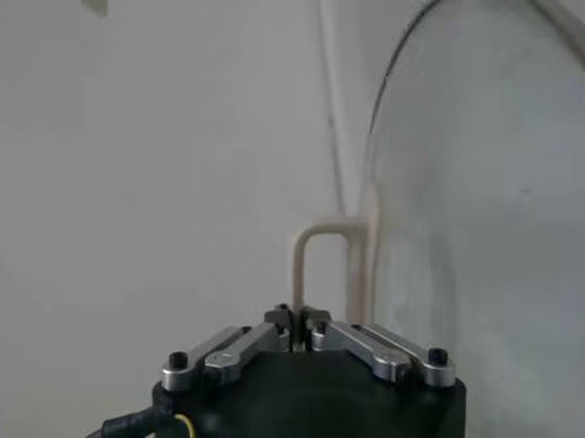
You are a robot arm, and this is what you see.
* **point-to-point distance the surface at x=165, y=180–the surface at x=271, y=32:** 25.0 cm.
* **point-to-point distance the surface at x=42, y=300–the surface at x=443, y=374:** 59.3 cm.
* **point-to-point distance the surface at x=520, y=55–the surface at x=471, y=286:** 11.5 cm.
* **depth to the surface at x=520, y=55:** 14.6 cm.
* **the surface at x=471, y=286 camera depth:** 21.0 cm.
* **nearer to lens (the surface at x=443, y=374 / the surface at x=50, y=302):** The surface at x=443, y=374.
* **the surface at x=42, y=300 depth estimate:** 55.8 cm.
